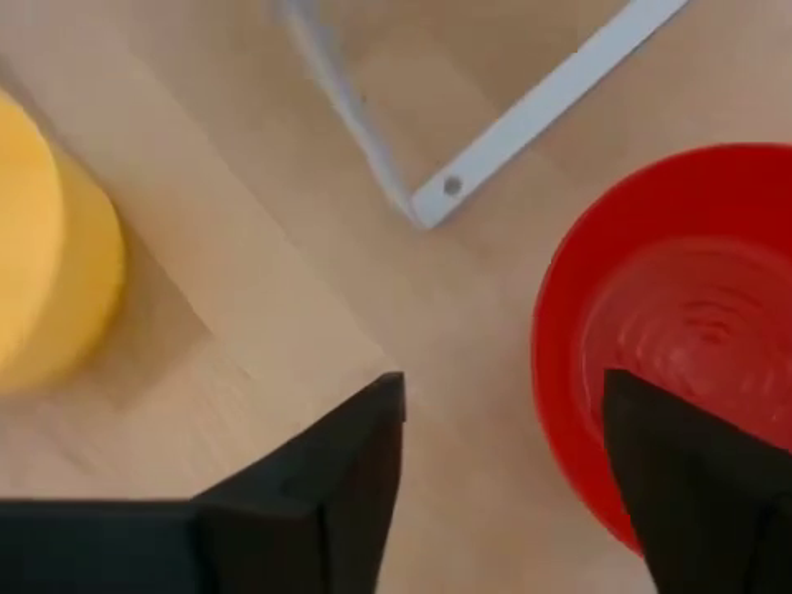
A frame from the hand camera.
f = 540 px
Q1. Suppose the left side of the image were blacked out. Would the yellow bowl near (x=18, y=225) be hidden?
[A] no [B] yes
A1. B

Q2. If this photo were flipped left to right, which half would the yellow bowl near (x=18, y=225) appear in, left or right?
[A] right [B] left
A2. A

